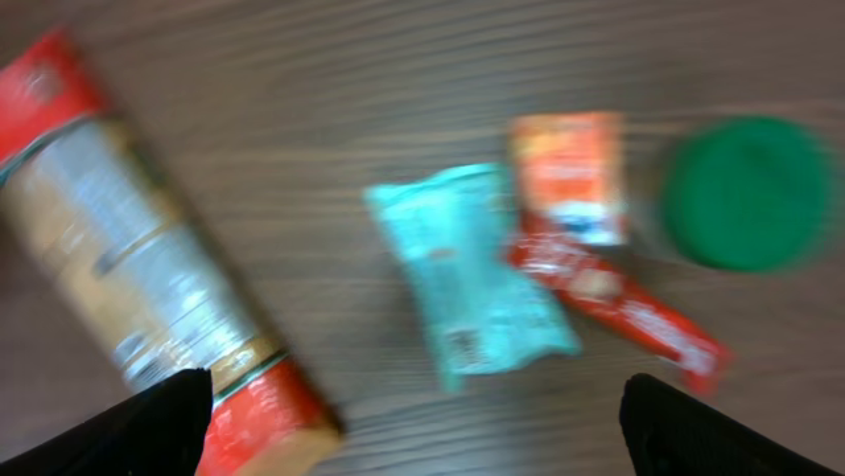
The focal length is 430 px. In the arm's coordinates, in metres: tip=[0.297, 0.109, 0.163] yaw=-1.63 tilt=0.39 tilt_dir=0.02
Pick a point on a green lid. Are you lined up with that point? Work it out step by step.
Green lid: at (749, 185)
Where the gripper would land: (428, 284)
Offset right in the image ≈ 0.135 m
Offset up in the image ≈ 0.053 m
Image right, in the arm's axes = (cos(yaw), sin(yaw)) = (cos(-1.63), sin(-1.63)) = (-0.059, -0.998)
Image up, in the arm's axes = (-sin(yaw), cos(yaw)) = (0.998, -0.059)
Move = offset right × image right + offset up × image up = 0.135 × (-0.059, -0.998) + 0.053 × (0.998, -0.059) = (0.045, -0.138) m
Goal = tip + move = (0.297, 0.109) + (0.045, -0.138) = (0.342, -0.029) m
Length of the move = √(0.045² + (-0.138)²) = 0.145 m
Lined up (within 0.02 m)? 0.145 ≥ 0.02, so no
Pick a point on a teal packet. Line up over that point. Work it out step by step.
Teal packet: at (494, 319)
Where the gripper would land: (428, 284)
Offset right in the image ≈ 0.038 m
Offset up in the image ≈ -0.019 m
Image right, in the arm's axes = (cos(yaw), sin(yaw)) = (cos(-1.63), sin(-1.63)) = (-0.059, -0.998)
Image up, in the arm's axes = (-sin(yaw), cos(yaw)) = (0.998, -0.059)
Move = offset right × image right + offset up × image up = 0.038 × (-0.059, -0.998) + (-0.019) × (0.998, -0.059) = (-0.021, -0.037) m
Goal = tip + move = (0.297, 0.109) + (-0.021, -0.037) = (0.276, 0.072) m
Length of the move = √((-0.021)² + (-0.037)²) = 0.043 m
Lined up before moving (within 0.02 m)? 0.043 ≥ 0.02, so no
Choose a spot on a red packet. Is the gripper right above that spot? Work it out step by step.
Red packet: at (588, 283)
Where the gripper would land: (428, 284)
Offset right in the image ≈ 0.089 m
Offset up in the image ≈ 0.003 m
Image right, in the arm's axes = (cos(yaw), sin(yaw)) = (cos(-1.63), sin(-1.63)) = (-0.059, -0.998)
Image up, in the arm's axes = (-sin(yaw), cos(yaw)) = (0.998, -0.059)
Move = offset right × image right + offset up × image up = 0.089 × (-0.059, -0.998) + 0.003 × (0.998, -0.059) = (-0.002, -0.089) m
Goal = tip + move = (0.297, 0.109) + (-0.002, -0.089) = (0.295, 0.020) m
Length of the move = √((-0.002)² + (-0.089)²) = 0.089 m
Lined up (within 0.02 m)? 0.089 ≥ 0.02, so no
